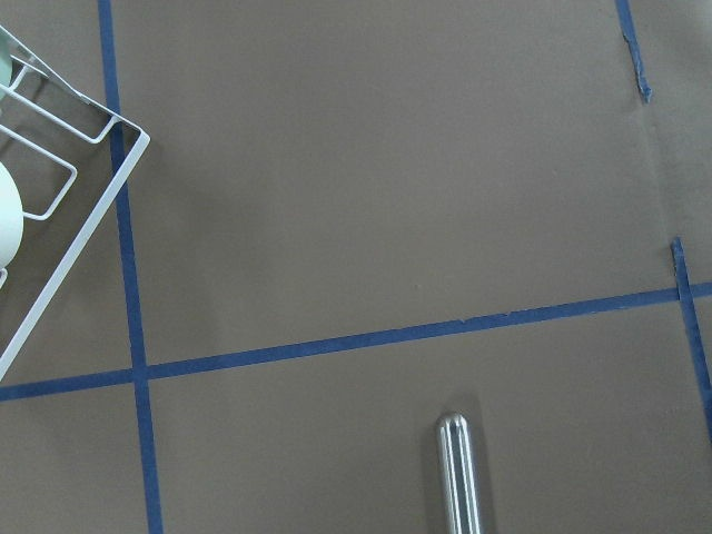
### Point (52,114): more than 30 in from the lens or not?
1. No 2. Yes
1

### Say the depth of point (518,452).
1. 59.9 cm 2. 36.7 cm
2

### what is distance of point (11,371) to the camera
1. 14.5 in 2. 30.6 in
1

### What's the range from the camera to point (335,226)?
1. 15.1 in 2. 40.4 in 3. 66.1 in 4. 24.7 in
1

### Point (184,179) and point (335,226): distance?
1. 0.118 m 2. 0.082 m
1

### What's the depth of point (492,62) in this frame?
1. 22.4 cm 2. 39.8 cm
2

